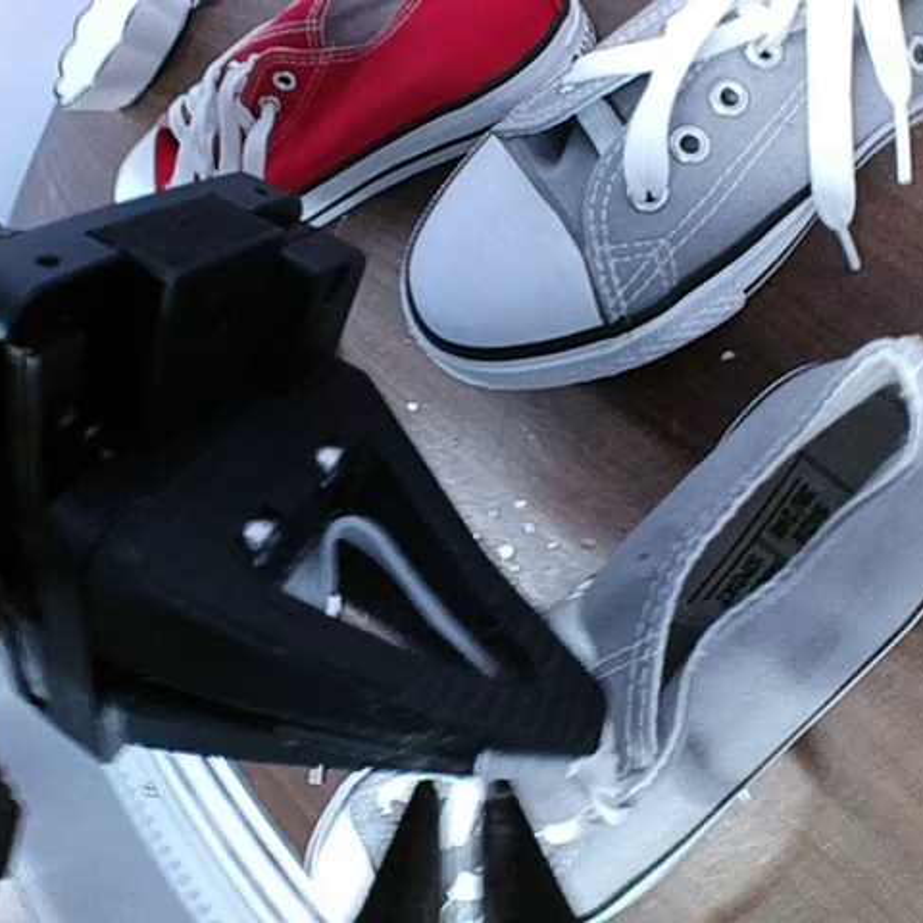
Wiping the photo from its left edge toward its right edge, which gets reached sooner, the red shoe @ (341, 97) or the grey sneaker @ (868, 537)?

the red shoe

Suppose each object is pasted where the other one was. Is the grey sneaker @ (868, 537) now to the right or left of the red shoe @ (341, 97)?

left

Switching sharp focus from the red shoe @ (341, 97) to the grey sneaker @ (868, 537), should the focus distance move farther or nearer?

nearer

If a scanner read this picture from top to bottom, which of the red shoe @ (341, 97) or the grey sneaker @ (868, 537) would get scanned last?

the grey sneaker

